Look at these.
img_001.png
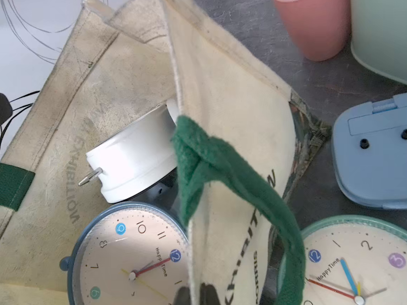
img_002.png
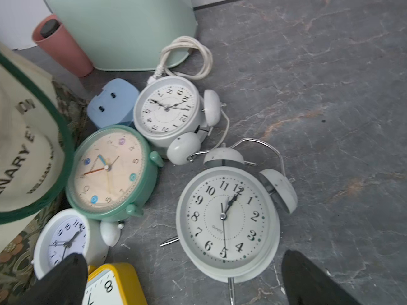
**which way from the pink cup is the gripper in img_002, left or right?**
right

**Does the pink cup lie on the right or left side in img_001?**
right

